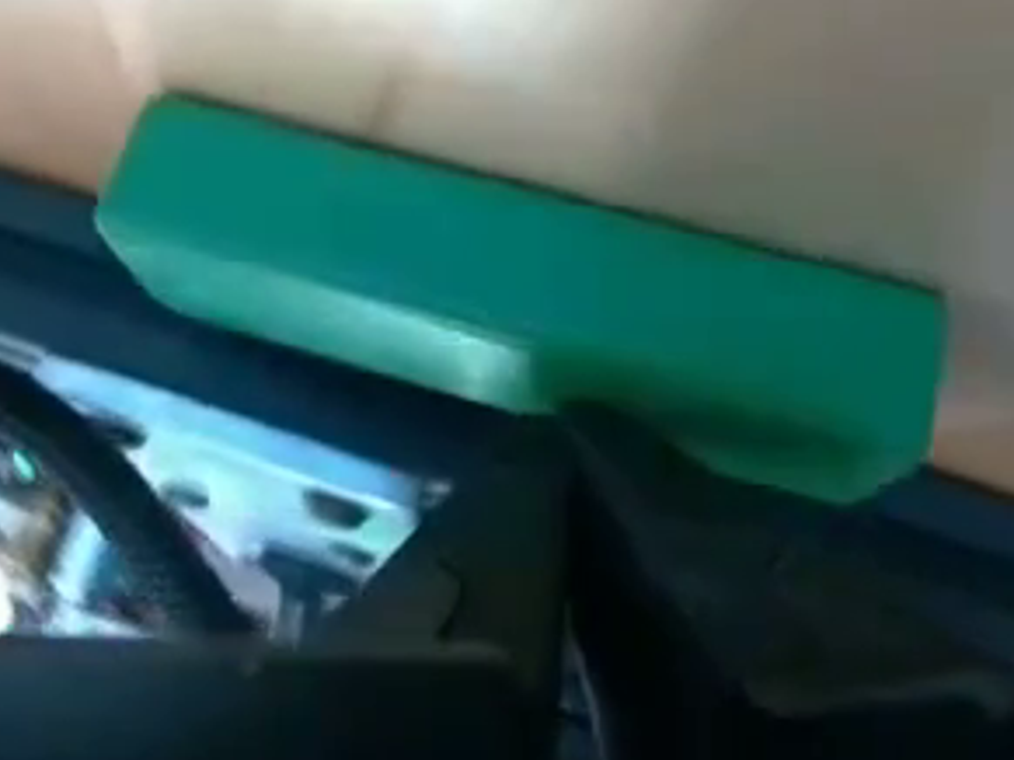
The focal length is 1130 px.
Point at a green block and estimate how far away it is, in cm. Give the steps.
Position in the image: (482, 287)
Edges: (105, 195), (932, 409)
Apparent size = √((932 − 105)² + (409 − 195)²) = 854 px
Real size ≈ 7.0 cm
Distance = focal length × real size ÷ apparent size = 1130 × 7.0 ÷ 854 = 9.3 cm
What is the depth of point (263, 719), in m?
0.035
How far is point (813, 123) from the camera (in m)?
0.074
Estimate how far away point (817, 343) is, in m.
0.089
